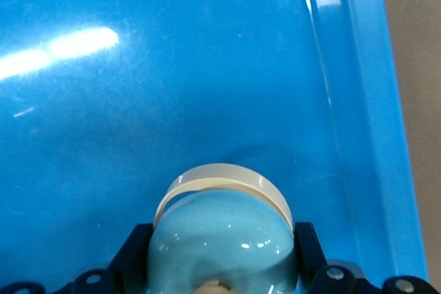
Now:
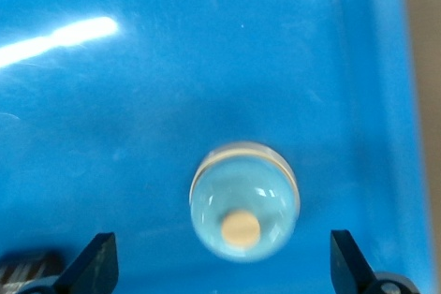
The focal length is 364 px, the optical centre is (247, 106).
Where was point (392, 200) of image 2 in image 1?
[387, 240]
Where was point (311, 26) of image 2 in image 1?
[283, 36]
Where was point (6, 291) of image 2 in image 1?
out of view
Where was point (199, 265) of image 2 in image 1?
out of view
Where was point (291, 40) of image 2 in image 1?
[261, 54]
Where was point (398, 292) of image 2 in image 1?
on the gripper
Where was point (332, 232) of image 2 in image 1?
on the gripper
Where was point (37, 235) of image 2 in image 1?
out of view
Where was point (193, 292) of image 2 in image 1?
out of view
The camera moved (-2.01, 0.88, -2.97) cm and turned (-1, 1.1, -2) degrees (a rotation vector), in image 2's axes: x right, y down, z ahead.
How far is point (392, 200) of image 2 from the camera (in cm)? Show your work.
In image 1: (387, 240)
Lens distortion: small
Corrected for the turn = (387, 240) rotated by (1, -1.1, 2) degrees = (374, 237)
Shift in y = 237 − 200 = 37 px
Pixels from centre = 237 − 106 = 131 px
Depth = (focal length × move down − pixels from centre × move ahead) / shift = (364 × 0.88 − 131 × (-2.97)) / 37 = (320.32 − (-389.07)) / 37 = 709.39 / 37 = 19.2 cm
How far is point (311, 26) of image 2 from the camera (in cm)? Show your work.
In image 1: (283, 36)
Lens distortion: small
Corrected for the turn = (283, 36) rotated by (1, -1.1, 2) degrees = (279, 31)
Shift in x = 279 − 311 = -32 px
Pixels from centre = 279 − 247 = 32 px
Depth = (focal length × move right − pixels from centre × move ahead) / shift = (364 × (-2.01) − 32 × (-2.97)) / (-32) = (-731.64 − (-95.04)) / (-32) = -636.6 / (-32) = 19.9 cm
